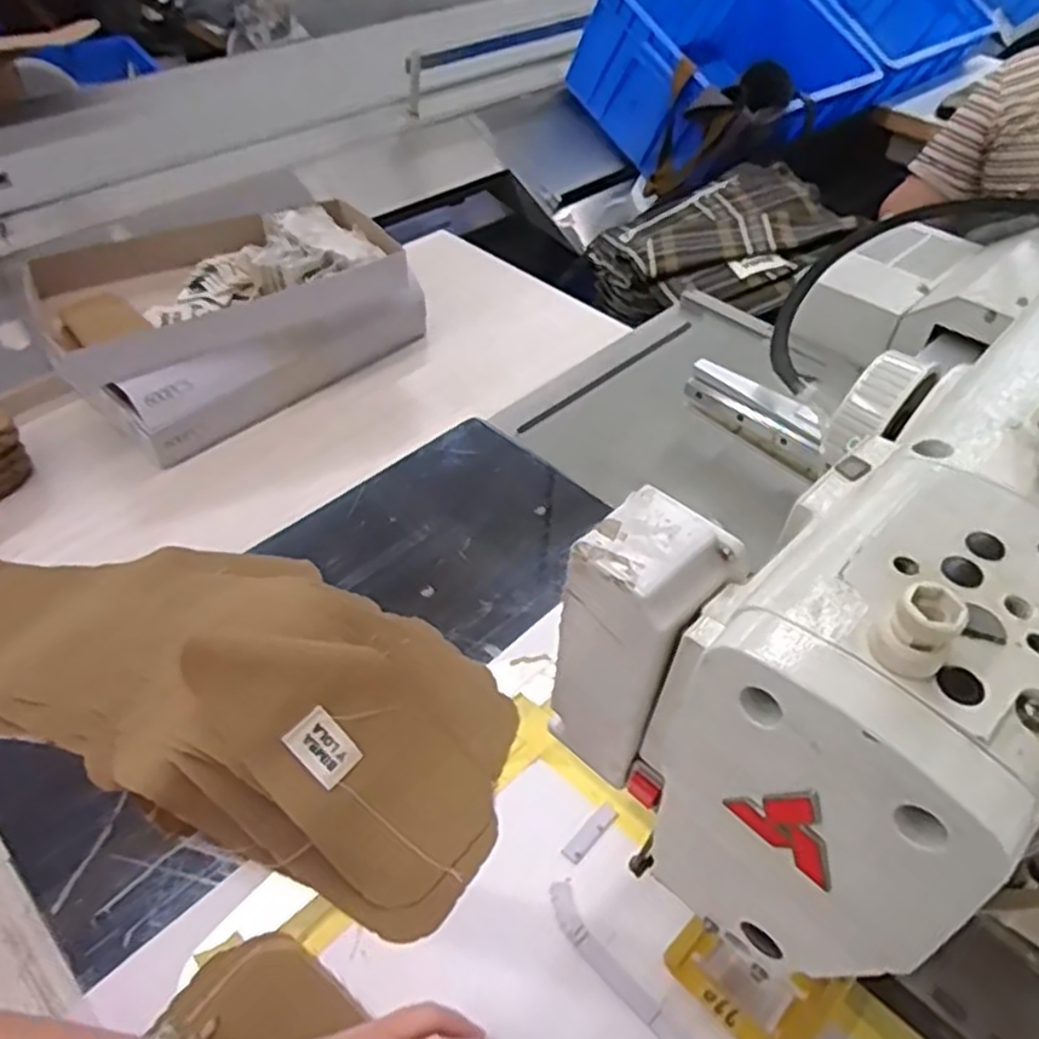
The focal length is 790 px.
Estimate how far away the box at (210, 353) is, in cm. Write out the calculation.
Opposite edges: (68, 384), (381, 228)
Real span: about 33.3 cm
Span in pixels = sqrt((381 - 68)^2 + (384 - 228)^2) = 350 px
Depth = focal length * real span / span in pixels = 790 * 33.3 / 350 = 75.2 cm
